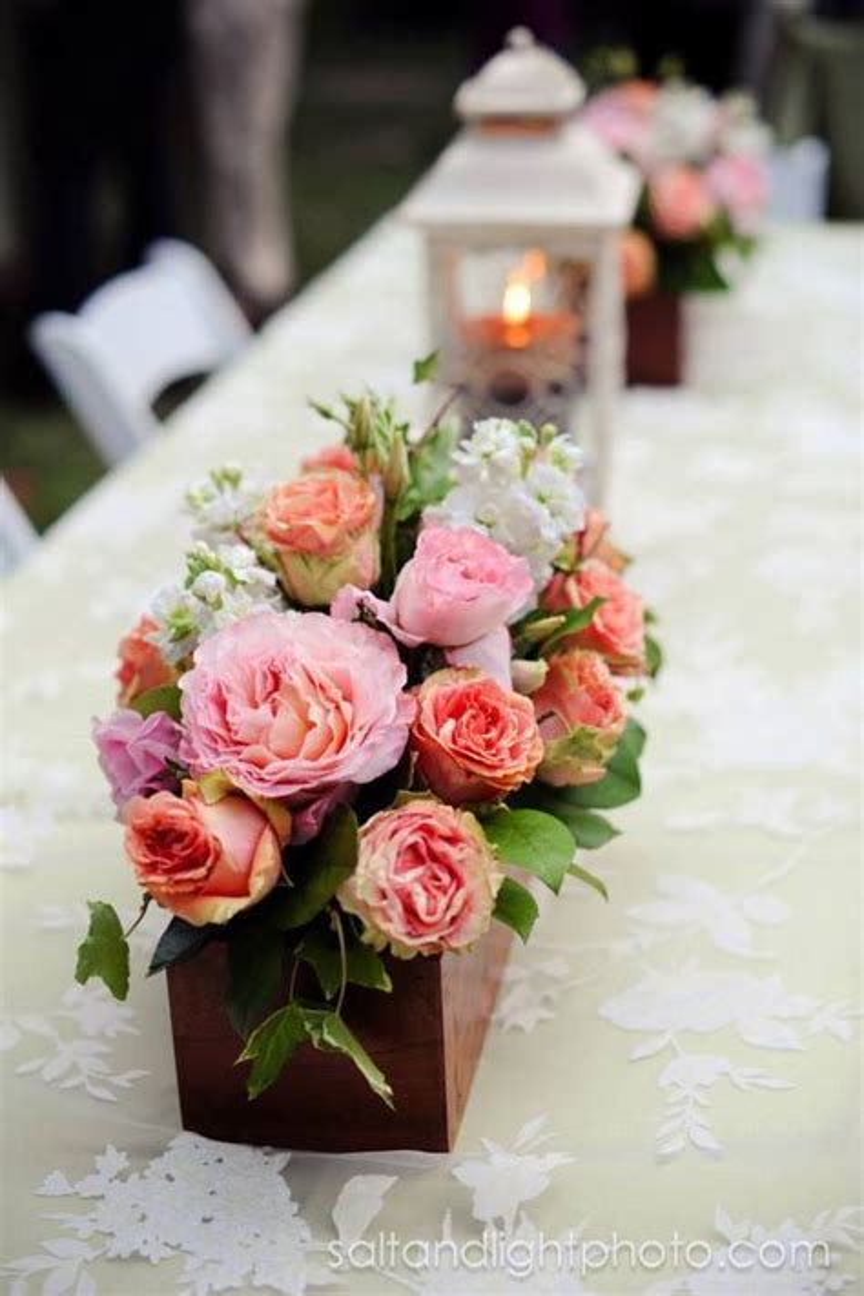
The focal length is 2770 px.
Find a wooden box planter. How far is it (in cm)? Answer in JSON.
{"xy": [329, 1083], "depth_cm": 122.9}
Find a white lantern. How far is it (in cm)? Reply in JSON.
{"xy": [527, 254], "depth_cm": 189.8}
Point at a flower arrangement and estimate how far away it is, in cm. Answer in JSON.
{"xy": [372, 719], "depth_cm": 118.6}
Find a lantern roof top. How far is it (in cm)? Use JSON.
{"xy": [524, 185], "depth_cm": 181.6}
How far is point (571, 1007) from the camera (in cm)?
133.2
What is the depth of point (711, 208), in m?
2.13
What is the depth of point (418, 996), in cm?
120.0
